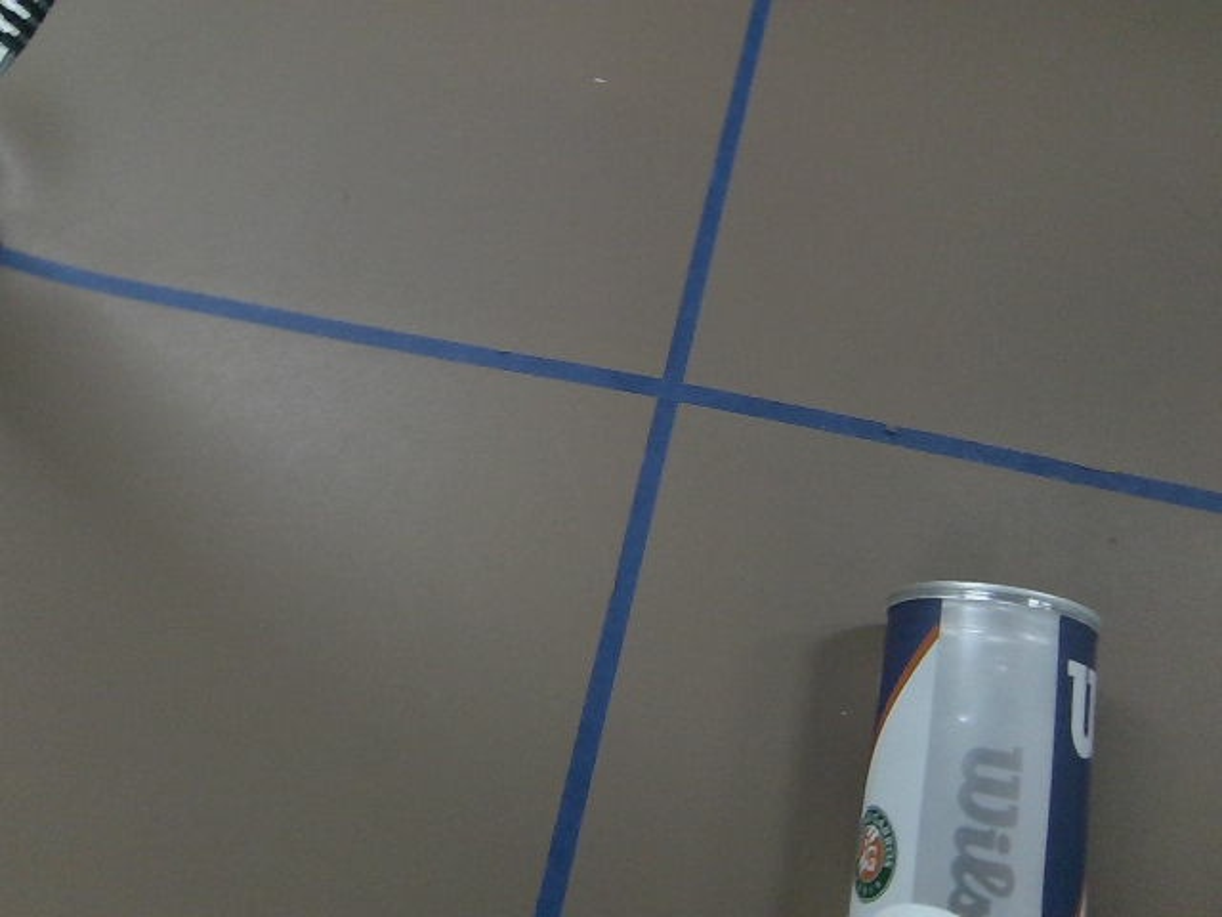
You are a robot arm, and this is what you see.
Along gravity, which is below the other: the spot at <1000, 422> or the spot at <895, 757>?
the spot at <1000, 422>

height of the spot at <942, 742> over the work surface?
2.4 inches

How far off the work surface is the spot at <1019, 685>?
2.6 inches

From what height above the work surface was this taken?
14.9 inches

